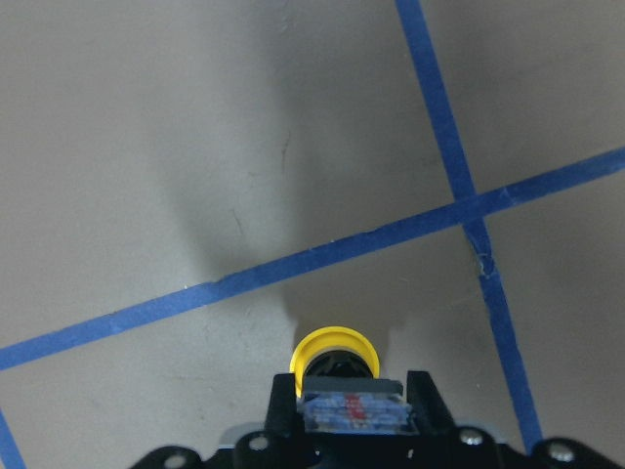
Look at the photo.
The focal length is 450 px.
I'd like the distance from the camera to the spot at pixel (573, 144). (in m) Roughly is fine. Approximately 0.20 metres.
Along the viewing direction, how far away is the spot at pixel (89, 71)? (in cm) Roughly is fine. Approximately 19 centimetres.
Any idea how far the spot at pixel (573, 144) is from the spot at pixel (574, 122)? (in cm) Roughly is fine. Approximately 1 centimetre.
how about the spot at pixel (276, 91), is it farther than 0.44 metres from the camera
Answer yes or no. No.
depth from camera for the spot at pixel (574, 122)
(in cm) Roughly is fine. Approximately 20 centimetres.
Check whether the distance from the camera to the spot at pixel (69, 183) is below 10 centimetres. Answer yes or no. No.
